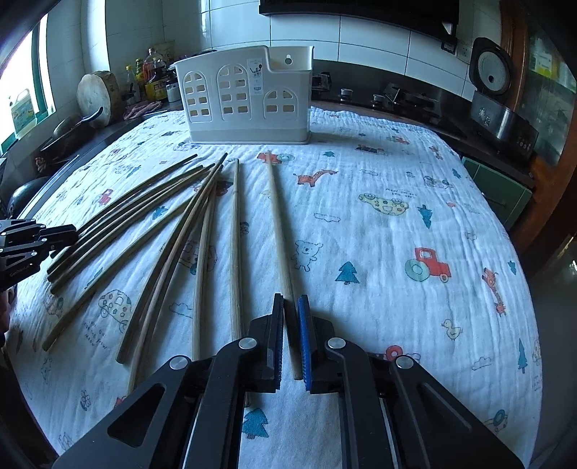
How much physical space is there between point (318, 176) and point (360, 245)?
99 mm

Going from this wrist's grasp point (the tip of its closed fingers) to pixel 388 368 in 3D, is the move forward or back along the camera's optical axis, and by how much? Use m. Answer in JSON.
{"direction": "back", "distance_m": 0.064}

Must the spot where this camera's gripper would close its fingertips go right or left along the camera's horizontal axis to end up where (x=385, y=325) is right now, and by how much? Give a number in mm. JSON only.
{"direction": "right", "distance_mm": 60}

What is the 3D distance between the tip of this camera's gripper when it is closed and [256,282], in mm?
29

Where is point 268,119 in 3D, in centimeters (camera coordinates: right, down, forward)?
(-2.6, -16.8, 26.3)

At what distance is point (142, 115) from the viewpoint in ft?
2.029

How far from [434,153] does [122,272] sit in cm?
46.5

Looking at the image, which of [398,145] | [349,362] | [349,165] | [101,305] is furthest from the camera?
[398,145]

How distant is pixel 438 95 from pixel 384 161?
0.972 meters

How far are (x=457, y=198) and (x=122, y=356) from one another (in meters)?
0.365

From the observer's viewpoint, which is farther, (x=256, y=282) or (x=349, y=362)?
(x=256, y=282)

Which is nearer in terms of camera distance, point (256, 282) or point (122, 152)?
point (256, 282)

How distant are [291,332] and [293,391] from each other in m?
0.034

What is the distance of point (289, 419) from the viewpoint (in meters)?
0.089

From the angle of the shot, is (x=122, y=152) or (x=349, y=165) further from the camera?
(x=122, y=152)

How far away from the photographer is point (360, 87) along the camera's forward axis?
0.810m

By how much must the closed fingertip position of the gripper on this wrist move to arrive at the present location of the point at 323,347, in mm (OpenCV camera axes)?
(13, 3, -51)

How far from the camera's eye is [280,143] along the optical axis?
0.286 meters

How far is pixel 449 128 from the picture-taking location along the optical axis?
0.522m

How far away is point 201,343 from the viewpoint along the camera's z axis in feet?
0.379

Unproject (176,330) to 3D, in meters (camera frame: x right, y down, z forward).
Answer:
(-0.070, 0.053, 0.120)

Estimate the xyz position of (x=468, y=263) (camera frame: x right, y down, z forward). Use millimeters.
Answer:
(164, 16, 151)

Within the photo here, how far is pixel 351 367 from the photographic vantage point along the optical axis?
63mm

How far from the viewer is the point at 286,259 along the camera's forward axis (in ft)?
0.503

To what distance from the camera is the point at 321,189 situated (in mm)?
211

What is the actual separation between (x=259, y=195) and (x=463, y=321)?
8.11 inches

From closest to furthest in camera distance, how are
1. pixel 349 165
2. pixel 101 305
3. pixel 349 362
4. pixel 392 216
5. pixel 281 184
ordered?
pixel 349 362
pixel 101 305
pixel 392 216
pixel 281 184
pixel 349 165
